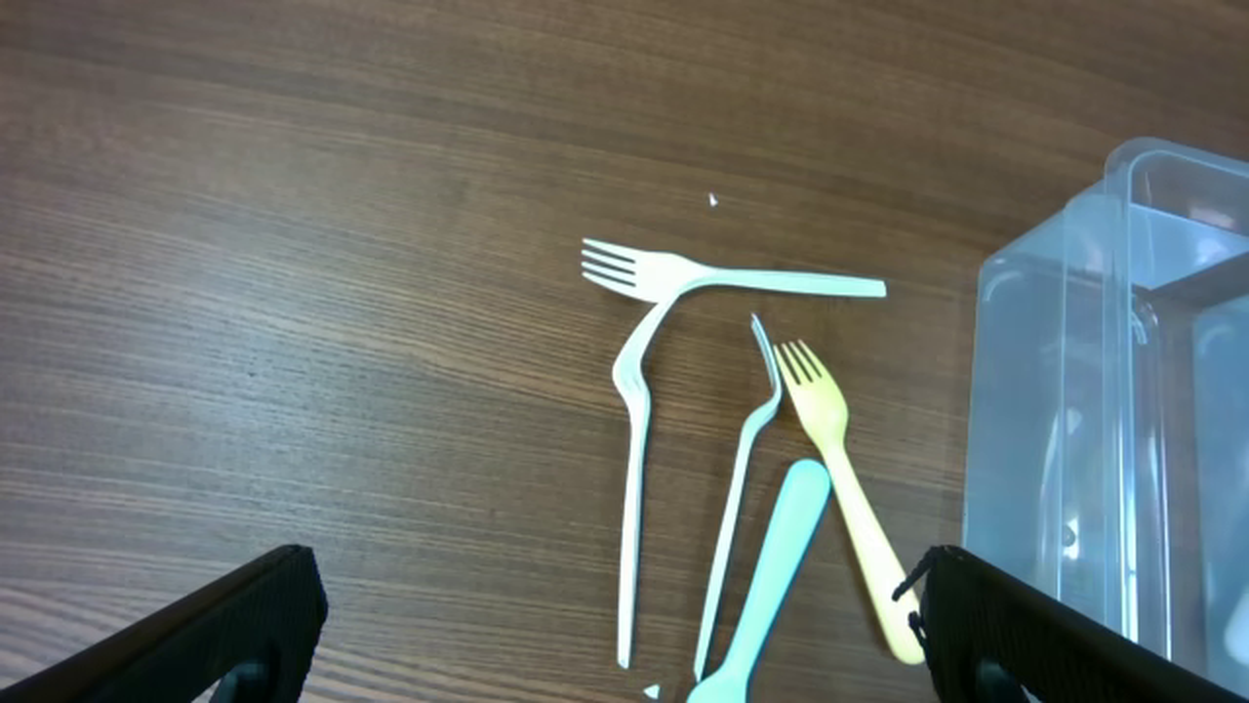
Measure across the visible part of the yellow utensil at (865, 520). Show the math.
Real span ≈ 15.9 cm
Edges: (796, 344), (920, 660)
Span in the image = √((920 - 796)² + (660 - 344)²) = 339 px
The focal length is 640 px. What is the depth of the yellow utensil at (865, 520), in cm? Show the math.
Depth = focal length × real span / span in the image = 640 × 15.9 / 339 = 30.0 cm
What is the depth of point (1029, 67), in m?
0.401
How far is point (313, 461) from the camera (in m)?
0.280
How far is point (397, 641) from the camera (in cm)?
26.6
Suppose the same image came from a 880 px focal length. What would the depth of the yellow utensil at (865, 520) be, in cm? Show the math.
Depth = focal length × real span / span in the image = 880 × 15.9 / 339 = 41.3 cm
